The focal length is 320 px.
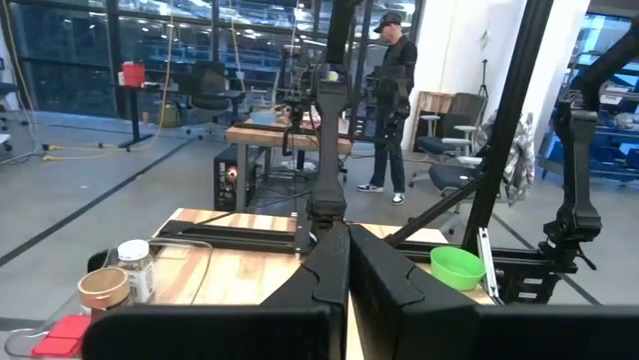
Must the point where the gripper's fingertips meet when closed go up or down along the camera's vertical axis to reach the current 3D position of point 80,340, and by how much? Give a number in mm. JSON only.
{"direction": "down", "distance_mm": 170}

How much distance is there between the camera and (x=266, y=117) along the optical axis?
2260mm

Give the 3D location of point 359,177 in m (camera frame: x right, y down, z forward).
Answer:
(0.453, -0.068, 3.821)

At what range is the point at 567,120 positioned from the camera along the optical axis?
2.514 feet

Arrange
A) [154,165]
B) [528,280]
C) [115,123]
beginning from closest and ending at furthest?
[528,280], [154,165], [115,123]

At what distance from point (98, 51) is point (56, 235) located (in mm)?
3309

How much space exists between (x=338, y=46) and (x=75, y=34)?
5251 millimetres

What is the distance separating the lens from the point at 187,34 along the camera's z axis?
14.311 feet

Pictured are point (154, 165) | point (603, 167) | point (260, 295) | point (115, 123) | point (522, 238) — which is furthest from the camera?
point (115, 123)

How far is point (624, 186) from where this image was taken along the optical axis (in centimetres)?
438.8

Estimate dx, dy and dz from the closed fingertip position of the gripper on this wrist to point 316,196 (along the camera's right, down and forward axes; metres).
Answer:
(-0.022, 0.011, 0.621)

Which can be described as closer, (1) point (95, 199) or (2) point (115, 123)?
(1) point (95, 199)

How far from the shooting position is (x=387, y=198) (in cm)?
332.1

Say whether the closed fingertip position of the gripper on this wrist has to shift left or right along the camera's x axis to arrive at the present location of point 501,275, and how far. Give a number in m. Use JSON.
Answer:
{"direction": "right", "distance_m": 0.435}

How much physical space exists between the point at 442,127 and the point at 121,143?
411.1 cm

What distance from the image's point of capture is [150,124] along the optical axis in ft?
15.456

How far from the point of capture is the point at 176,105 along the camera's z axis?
182.54 inches

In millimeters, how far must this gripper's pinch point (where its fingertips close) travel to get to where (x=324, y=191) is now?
624

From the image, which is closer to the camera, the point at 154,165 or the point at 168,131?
the point at 154,165

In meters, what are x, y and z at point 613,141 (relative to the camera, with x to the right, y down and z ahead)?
(3.722, -0.531, 4.070)

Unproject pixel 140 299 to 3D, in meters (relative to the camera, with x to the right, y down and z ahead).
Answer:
(-0.308, 0.198, 0.545)

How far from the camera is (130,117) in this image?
15.515 feet

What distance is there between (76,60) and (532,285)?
5719 mm

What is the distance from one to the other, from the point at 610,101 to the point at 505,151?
4.481 metres

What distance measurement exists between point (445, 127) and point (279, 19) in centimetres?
263.2

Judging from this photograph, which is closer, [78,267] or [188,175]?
[78,267]

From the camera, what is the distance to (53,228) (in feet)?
7.670
